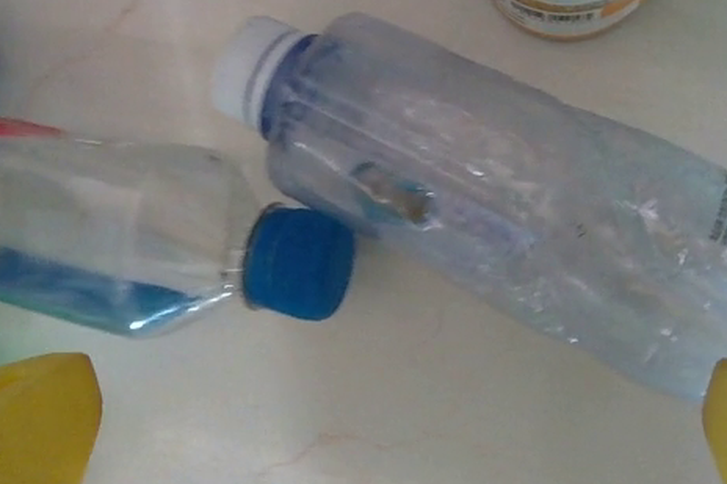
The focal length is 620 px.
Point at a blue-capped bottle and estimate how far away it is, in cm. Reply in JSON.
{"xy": [116, 237], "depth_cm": 16.7}
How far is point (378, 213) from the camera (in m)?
0.150
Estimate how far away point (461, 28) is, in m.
0.191
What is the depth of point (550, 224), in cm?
13.6
